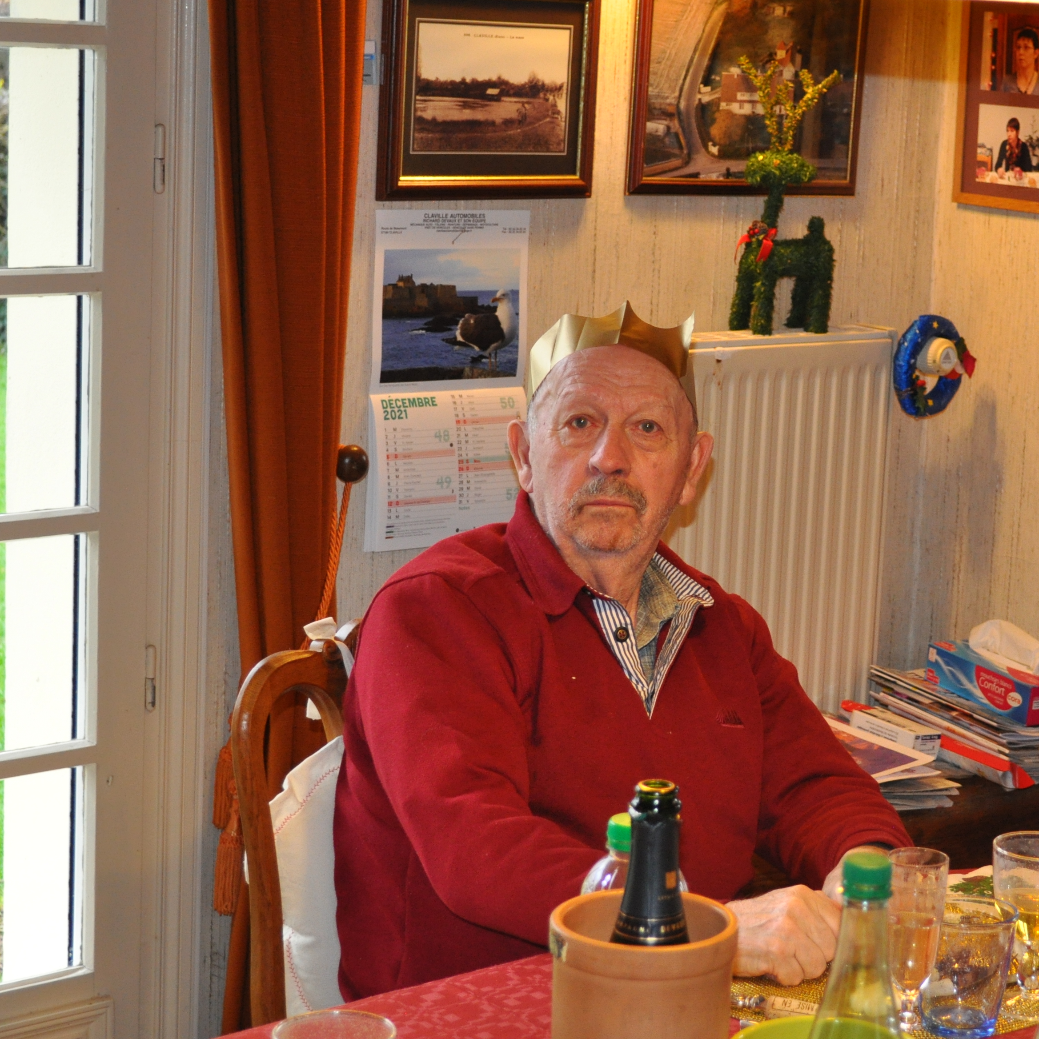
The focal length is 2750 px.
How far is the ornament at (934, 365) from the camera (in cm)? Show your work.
Opposite edges: (933, 314), (933, 414)
True size ≈ 14.6 cm
Size in pixels = 414 − 314 = 100 px
Distance from the camera = focal length × true size ÷ size in pixels = 2750 × 14.6 ÷ 100 = 401.5 cm
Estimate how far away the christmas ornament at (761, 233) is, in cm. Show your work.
Opposite edges: (774, 60), (761, 334)
True size ≈ 38.7 cm
Size in pixels = √((774 − 761)² + (334 − 60)²) = 274 px
Distance from the camera = focal length × true size ÷ size in pixels = 2750 × 38.7 ÷ 274 = 388.4 cm
